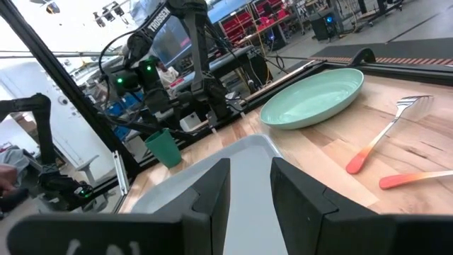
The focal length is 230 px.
After the wrist spins the camera 360 degrees about its viewing axis, where does the fork at pixel (406, 101) appear, left or right? Format: JSON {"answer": "right"}
If pixel rows were numbered from the bottom of the photo upward, which of the orange-handled spoon at pixel (391, 181) or the fork at pixel (406, 101) would sit on a higher-numbered row? Format: JSON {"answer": "the fork"}
